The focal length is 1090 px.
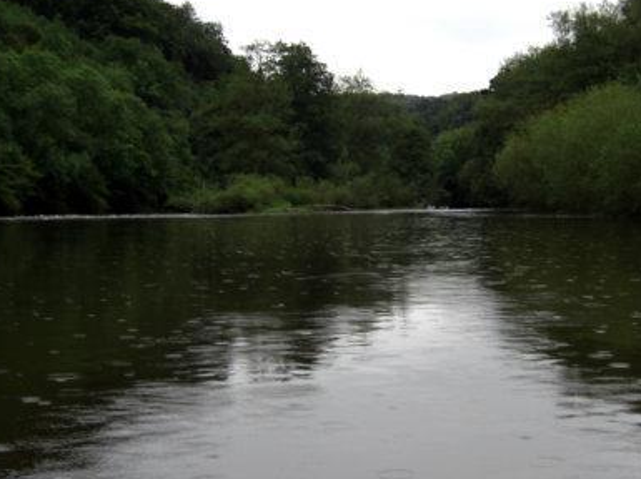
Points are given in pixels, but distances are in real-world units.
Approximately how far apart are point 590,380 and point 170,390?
395cm

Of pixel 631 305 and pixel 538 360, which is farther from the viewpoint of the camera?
pixel 631 305

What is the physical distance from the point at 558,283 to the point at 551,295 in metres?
2.29

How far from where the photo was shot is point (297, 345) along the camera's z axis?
12.8 meters

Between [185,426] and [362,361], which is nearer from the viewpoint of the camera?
[185,426]

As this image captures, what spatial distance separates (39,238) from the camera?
39494 millimetres

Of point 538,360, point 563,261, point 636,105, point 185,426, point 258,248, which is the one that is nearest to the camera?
point 185,426

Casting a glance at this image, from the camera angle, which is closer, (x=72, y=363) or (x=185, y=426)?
(x=185, y=426)

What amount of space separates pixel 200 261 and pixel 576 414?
1926cm

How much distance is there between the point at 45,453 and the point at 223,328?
21.5ft

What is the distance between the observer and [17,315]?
51.8 feet

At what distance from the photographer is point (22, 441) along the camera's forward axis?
813 cm

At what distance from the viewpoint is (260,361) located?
11.6 meters

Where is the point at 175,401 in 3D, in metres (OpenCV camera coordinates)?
(-1.24, 1.39, 9.53)

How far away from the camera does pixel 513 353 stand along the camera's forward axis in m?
12.0

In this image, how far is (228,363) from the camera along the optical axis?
37.7ft

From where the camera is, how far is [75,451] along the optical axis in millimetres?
7771

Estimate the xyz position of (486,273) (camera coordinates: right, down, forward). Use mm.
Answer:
(3546, 727, 23189)

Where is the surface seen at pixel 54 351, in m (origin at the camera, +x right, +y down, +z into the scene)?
(-2.94, 1.24, 12.35)

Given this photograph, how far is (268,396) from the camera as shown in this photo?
974cm

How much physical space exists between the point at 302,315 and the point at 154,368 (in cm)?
473

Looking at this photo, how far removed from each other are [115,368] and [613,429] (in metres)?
5.23

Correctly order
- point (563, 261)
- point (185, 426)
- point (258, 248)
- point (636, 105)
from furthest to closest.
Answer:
point (636, 105) → point (258, 248) → point (563, 261) → point (185, 426)
